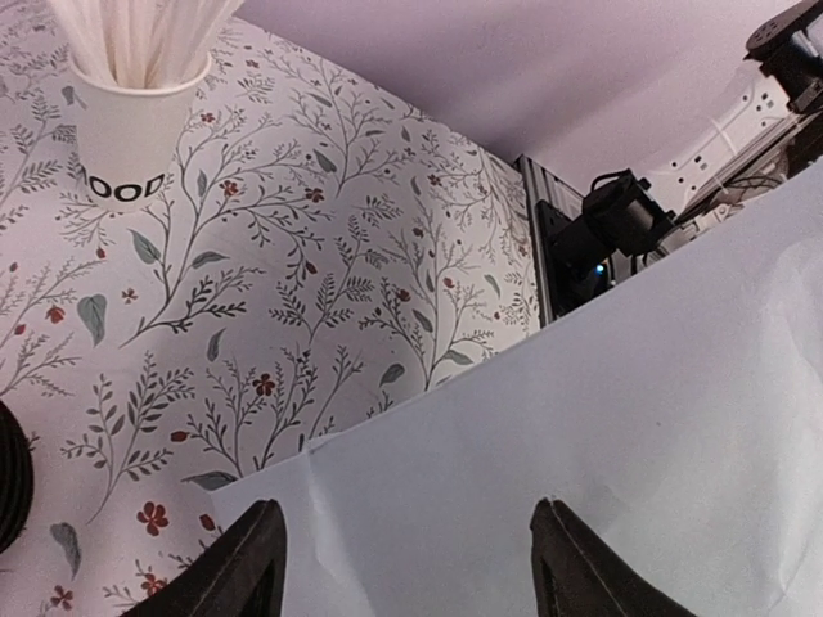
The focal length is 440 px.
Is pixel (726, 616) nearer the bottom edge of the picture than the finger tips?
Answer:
Yes.
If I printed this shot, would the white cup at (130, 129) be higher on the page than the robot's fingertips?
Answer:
Yes.
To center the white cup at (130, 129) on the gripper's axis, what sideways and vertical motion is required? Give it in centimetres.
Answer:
The gripper should go 15.5 cm left and 8.9 cm up.
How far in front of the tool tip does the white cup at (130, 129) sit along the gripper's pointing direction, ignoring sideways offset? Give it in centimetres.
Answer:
The white cup at (130, 129): 15.7 cm.
